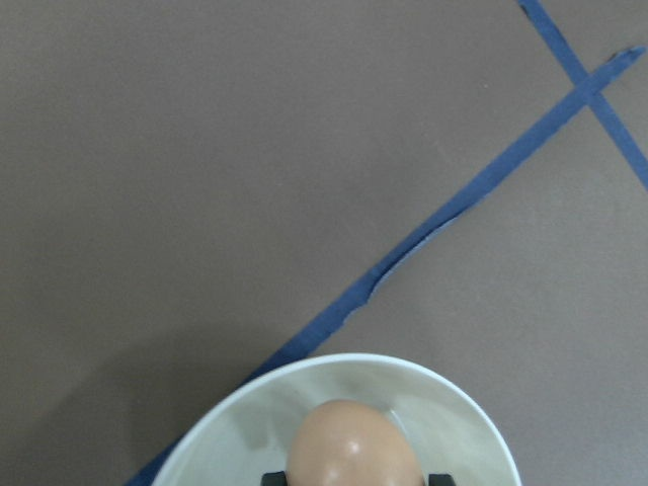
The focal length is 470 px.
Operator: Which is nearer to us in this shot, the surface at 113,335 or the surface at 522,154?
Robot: The surface at 113,335 sits closer.
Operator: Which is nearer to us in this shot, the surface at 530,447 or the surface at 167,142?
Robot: The surface at 167,142 sits closer.
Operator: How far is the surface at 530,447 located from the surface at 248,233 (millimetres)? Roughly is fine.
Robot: They're about 152 mm apart.
